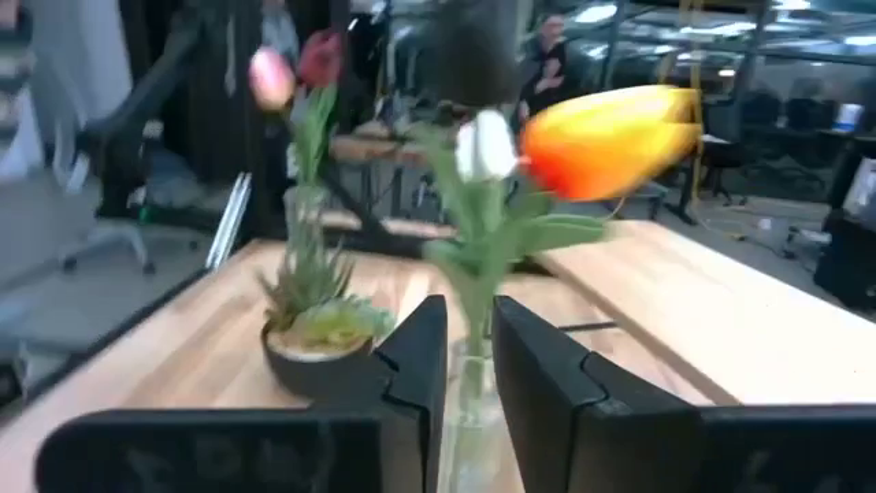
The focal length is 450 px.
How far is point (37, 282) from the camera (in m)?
2.055
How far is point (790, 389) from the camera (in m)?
0.243
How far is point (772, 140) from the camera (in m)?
4.227
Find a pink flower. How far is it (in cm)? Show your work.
Pixel: (271, 77)
Opposite edges: (272, 49), (272, 110)
Apparent size = 110 - 49 = 61 px
Physical size ≈ 5.3 cm
Distance = focal length × physical size / apparent size = 450 × 5.3 / 61 = 39.1 cm
